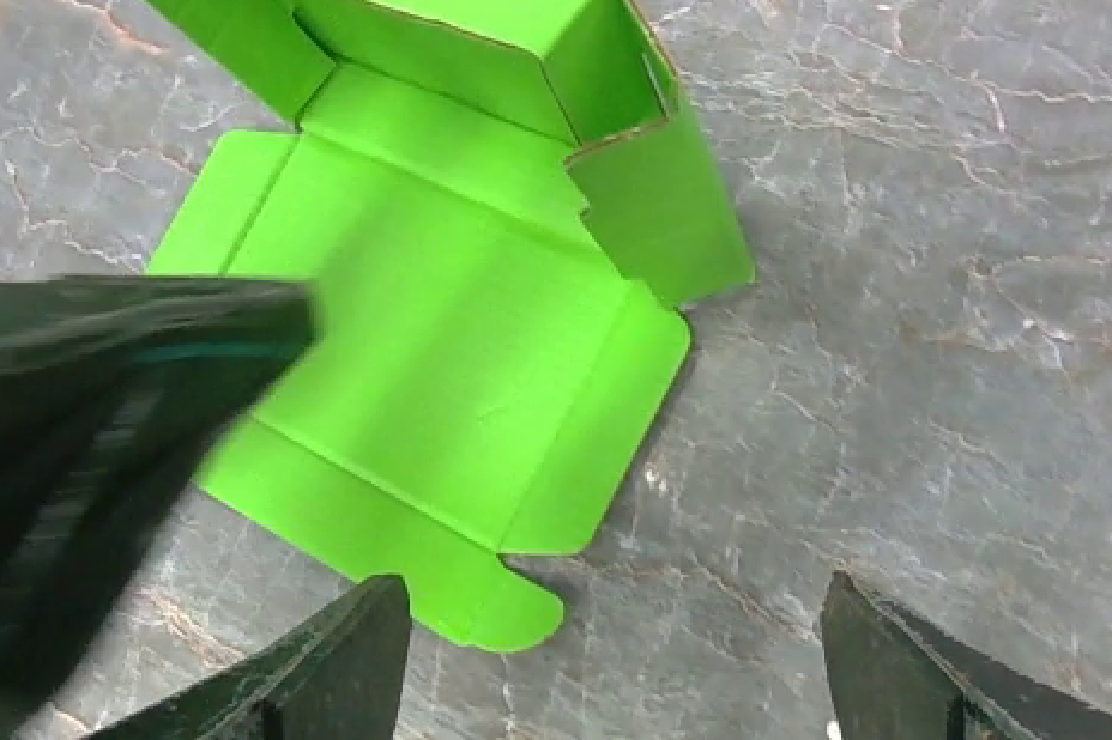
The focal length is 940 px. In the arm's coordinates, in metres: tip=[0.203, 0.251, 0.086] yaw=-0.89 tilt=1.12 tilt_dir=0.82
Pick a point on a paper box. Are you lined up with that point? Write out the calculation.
Paper box: pixel (494, 183)
Where the gripper would land if it went straight down: (696, 626)
Gap right in the picture ≈ -0.051 m
Gap up in the picture ≈ 0.118 m
Picture right, in the arm's axes = (cos(yaw), sin(yaw)) = (cos(-0.89), sin(-0.89)) = (0.629, -0.777)
Picture up, in the arm's axes = (-sin(yaw), cos(yaw)) = (0.777, 0.629)
Move = gap right * picture right + gap up * picture up = -0.051 * (0.629, -0.777) + 0.118 * (0.777, 0.629) = (0.060, 0.114) m
New position = tip + move = (0.203, 0.251) + (0.060, 0.114) = (0.263, 0.365) m
Length of the move = sqrt(0.060^2 + 0.114^2) = 0.129 m
Lined up (within 0.02 m)? 0.129 >= 0.02, so no
